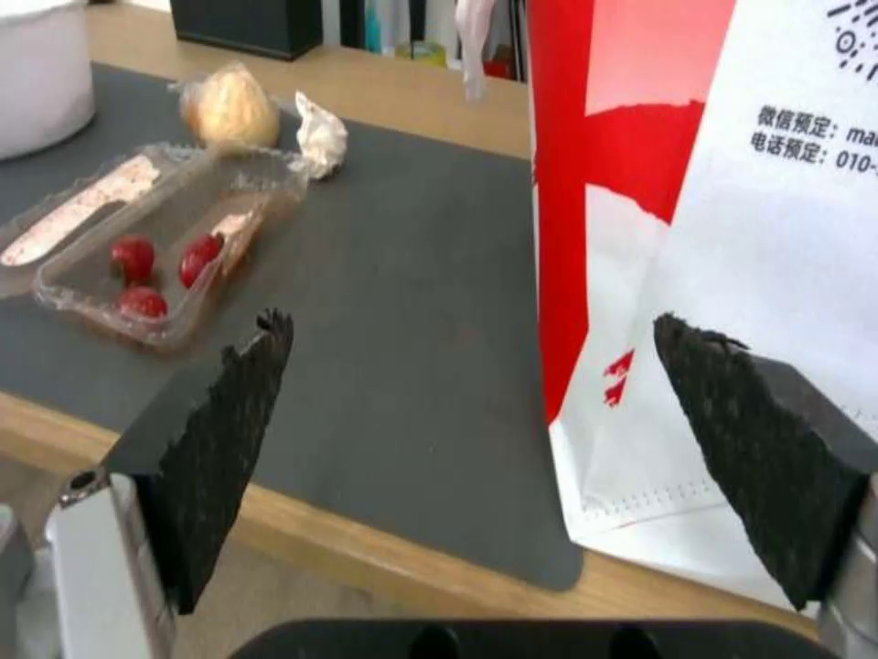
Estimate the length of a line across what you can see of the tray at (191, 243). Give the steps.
Real span ≈ 20.7 cm
Endpoints: (88, 321), (300, 163)
Span in the image = √((300 − 88)² + (321 − 163)²) = 264 px
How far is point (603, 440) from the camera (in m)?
0.205
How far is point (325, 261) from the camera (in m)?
0.375
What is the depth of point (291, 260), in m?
0.372
